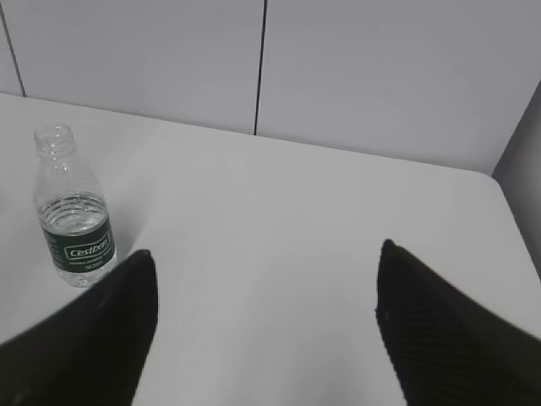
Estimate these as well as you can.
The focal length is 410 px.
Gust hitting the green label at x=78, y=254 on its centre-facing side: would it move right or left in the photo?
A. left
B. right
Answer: A. left
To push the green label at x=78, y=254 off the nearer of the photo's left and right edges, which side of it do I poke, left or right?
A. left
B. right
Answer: B. right
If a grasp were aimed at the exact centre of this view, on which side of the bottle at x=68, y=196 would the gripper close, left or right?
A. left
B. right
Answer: B. right
